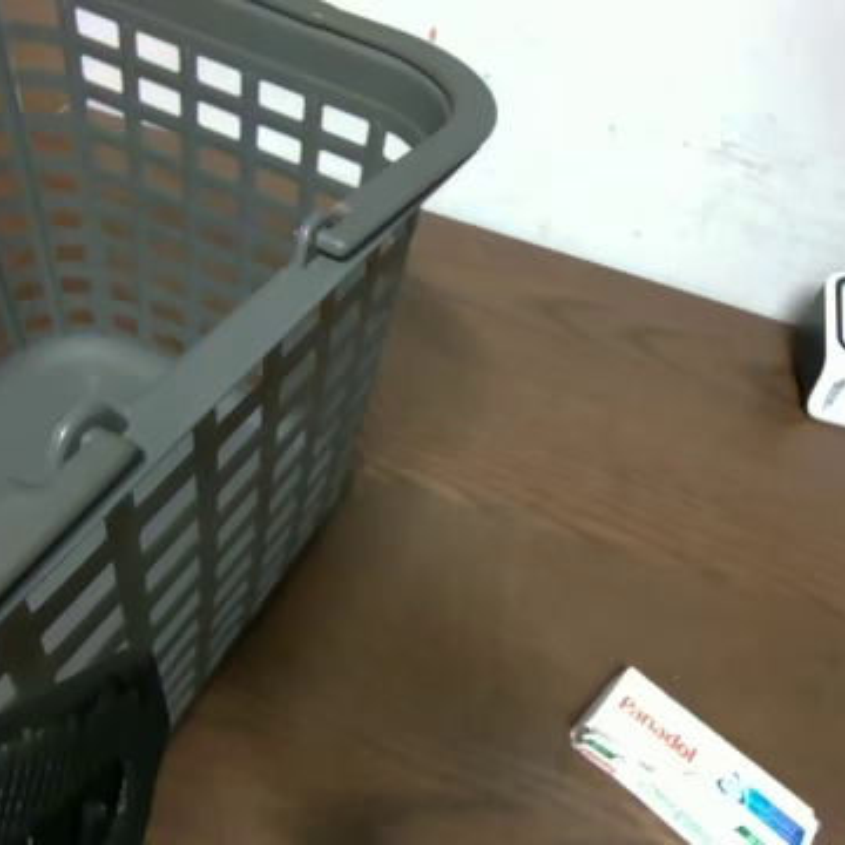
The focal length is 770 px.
Q1. Compute the x-y correction (gripper frame, no approach) needed to point the gripper at the small white cardboard box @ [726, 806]. Answer in cm.
A1. right by 10.7 centimeters and down by 27.7 centimeters

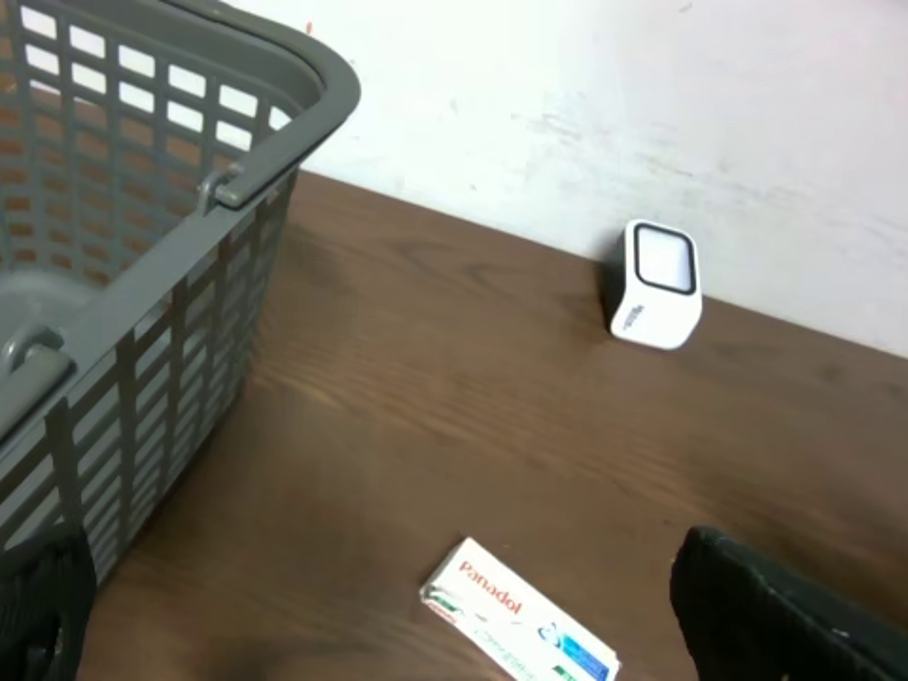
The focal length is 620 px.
Q2. Compute the x-y correction (gripper frame, no approach) needed to point the gripper at the small white cardboard box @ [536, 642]. Answer in cm.
A2. right by 10.1 centimeters and down by 27.4 centimeters

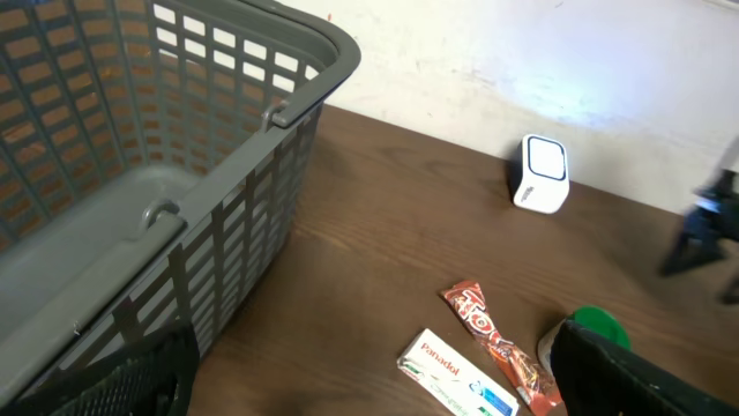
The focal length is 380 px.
Q3. Compute the x-y correction (gripper frame, no approach) needed to point the gripper at the small white cardboard box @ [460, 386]. Answer in cm.
A3. right by 9.4 centimeters and down by 27.3 centimeters

